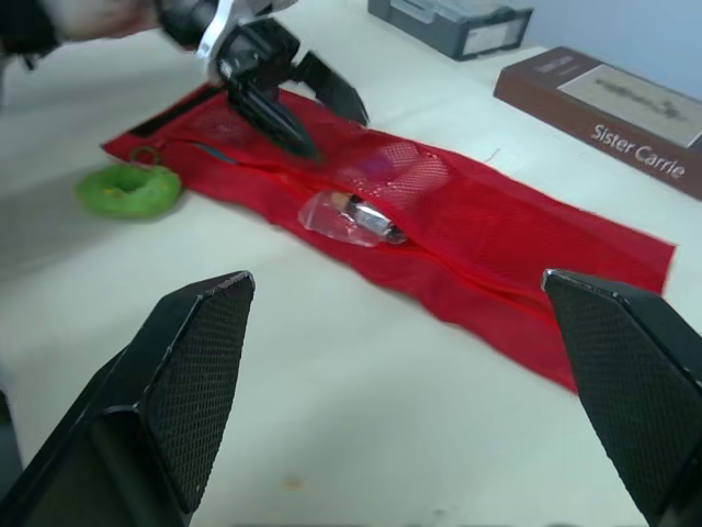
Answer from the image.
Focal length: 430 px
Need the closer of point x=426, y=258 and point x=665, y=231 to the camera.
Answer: Point x=426, y=258.
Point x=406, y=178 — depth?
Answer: ~14.5in.
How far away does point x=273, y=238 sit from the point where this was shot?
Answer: ~13.1in.
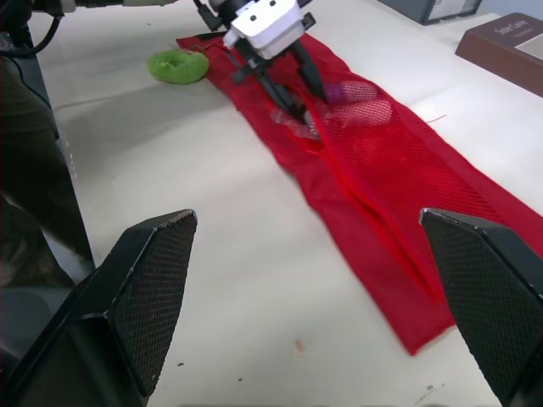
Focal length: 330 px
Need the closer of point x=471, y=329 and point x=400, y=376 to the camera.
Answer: Point x=471, y=329.
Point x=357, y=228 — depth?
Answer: ~10.5in.
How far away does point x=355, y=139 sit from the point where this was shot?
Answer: ~13.2in.
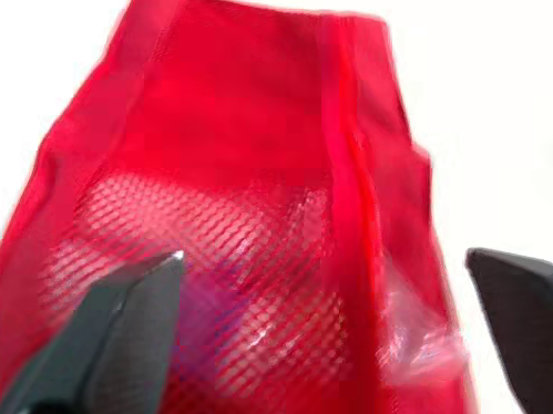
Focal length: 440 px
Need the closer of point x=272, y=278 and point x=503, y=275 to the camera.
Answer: Point x=503, y=275.
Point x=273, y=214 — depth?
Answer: ~5.7in.
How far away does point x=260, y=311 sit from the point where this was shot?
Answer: ~4.8in.
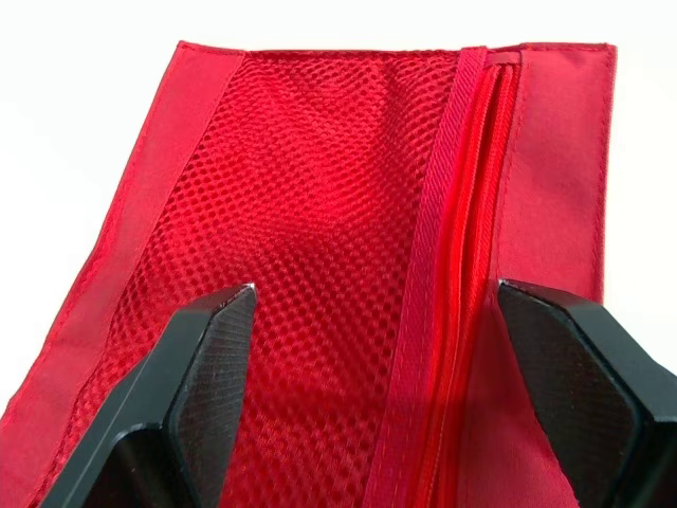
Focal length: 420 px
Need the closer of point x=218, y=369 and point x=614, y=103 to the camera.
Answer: Point x=218, y=369.
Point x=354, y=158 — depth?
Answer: ~5.2in.
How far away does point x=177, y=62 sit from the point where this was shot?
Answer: ~7.0in.
